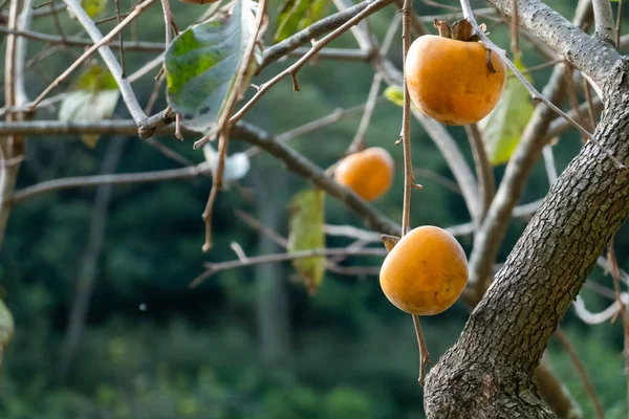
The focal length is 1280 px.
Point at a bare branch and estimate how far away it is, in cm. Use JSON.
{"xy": [107, 179], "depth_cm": 126.4}
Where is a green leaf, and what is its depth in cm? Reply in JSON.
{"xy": [507, 119], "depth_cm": 117.0}
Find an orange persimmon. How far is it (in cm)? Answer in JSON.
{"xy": [454, 75], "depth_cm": 76.9}
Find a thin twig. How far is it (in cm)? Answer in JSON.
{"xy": [281, 258], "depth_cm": 119.4}
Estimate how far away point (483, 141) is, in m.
1.191
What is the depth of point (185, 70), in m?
0.719
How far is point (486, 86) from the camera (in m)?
0.772
